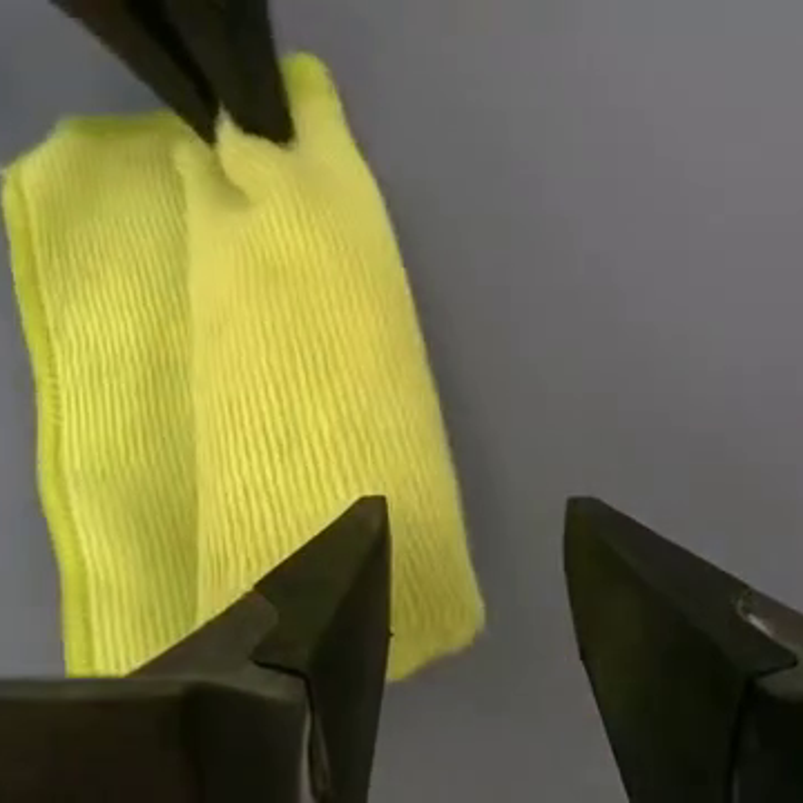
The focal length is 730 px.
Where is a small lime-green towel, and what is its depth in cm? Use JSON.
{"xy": [237, 400], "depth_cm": 15.3}
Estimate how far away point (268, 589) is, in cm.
7.5
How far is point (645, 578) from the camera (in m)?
0.077
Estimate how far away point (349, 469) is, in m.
0.147
